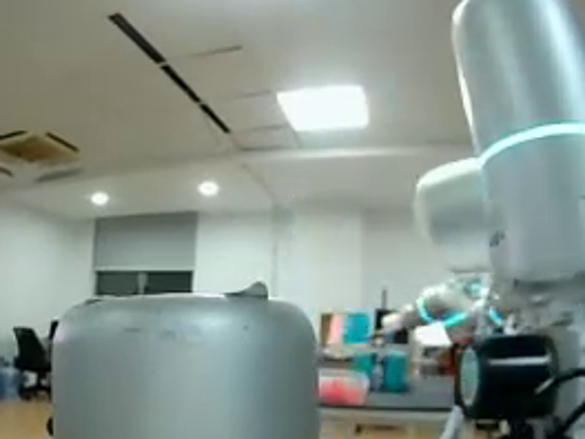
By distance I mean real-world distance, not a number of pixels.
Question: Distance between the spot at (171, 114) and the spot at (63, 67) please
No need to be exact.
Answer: ~3 ft

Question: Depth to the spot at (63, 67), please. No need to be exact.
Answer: The depth is 9 ft.

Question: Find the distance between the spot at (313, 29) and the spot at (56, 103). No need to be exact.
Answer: Close to 6 ft.

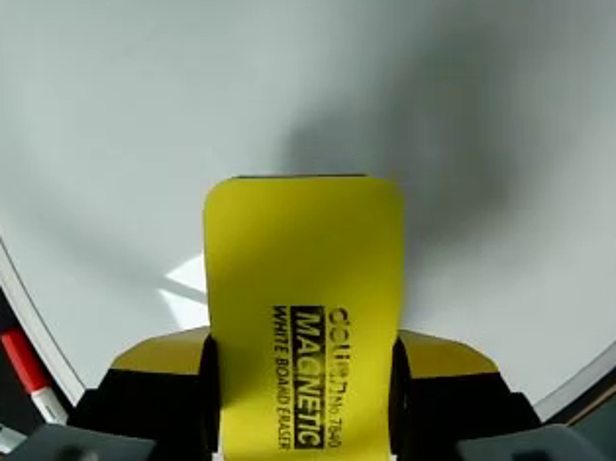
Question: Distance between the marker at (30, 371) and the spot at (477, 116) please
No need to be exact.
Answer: ~1 ft

